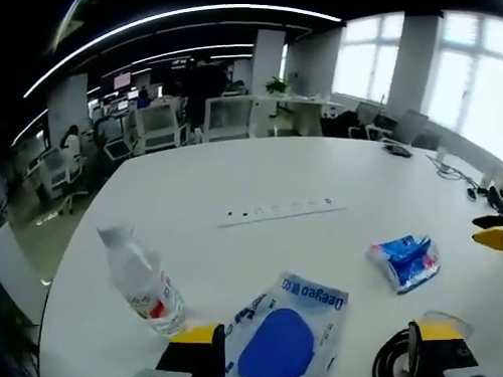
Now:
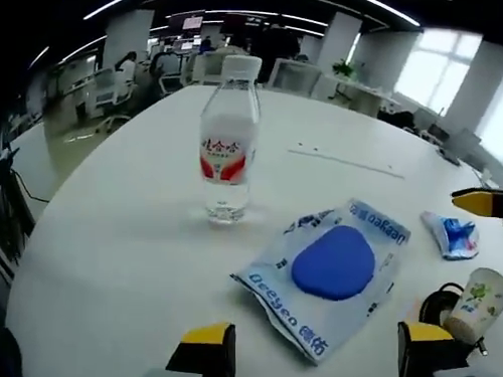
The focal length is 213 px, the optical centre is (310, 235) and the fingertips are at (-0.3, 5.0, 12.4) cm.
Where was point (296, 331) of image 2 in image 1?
out of view
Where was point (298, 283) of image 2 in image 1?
out of view
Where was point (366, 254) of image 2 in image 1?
[304, 334]
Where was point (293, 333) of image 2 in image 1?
out of view
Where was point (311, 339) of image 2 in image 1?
out of view
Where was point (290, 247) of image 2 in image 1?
[233, 349]
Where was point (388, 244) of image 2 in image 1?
[326, 313]
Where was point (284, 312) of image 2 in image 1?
out of view
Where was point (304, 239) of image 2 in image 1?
[244, 336]
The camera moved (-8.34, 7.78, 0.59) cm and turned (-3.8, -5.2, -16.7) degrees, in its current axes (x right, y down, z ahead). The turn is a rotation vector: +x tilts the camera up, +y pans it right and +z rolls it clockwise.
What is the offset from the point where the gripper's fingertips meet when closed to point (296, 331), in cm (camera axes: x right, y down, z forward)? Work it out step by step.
In image 1: out of view, so can't triangulate
Estimated depth ≈ 15.8 cm
Right of the camera ≈ -1.1 cm
Down from the camera ≈ 7.7 cm
From the fingertips = (right, down, depth) − fingertips = (-1.1, 7.7, 15.8) − (-0.3, 5.0, 12.4) = (-0.8, 2.7, 3.4) cm
Would closing now pinch that exact spot? no
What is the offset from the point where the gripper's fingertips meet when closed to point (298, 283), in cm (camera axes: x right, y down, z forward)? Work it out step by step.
In image 1: out of view, so can't triangulate
Estimated depth ≈ 19.7 cm
Right of the camera = (x − centre x) × depth / focal length = (298 − 310) × 19.7 / 213 = -1.1 cm
Down from the camera = (y − centre y) × depth / focal length = (283 − 235) × 19.7 / 213 = 4.4 cm
From the fingertips = (right, down, depth) − fingertips = (-1.1, 4.4, 19.7) − (-0.3, 5.0, 12.4) = (-0.8, -0.6, 7.3) cm
Would closing now pinch that exact spot? no
